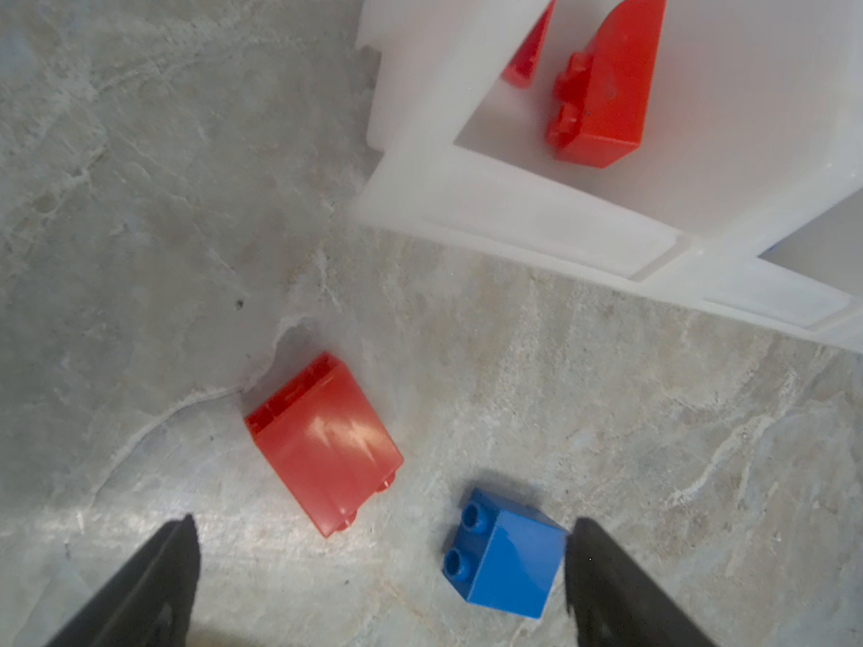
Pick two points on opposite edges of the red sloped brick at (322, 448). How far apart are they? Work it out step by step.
Actual size ~ 3.2 cm
Edge pixels: (281, 479), (375, 411)
Apparent size = sqrt((375 - 281)**2 + (479 - 411)**2) = 116 px
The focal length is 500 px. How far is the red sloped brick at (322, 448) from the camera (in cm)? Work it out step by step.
Distance from the camera = focal length * actual size / apparent size = 500 * 3.2 / 116 = 13.8 cm
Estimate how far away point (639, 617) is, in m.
0.068
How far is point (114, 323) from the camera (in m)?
0.131
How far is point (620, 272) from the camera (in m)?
0.161
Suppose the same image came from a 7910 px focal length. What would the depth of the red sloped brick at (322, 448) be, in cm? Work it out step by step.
Distance from the camera = focal length * actual size / apparent size = 7910 * 3.2 / 116 = 218.2 cm
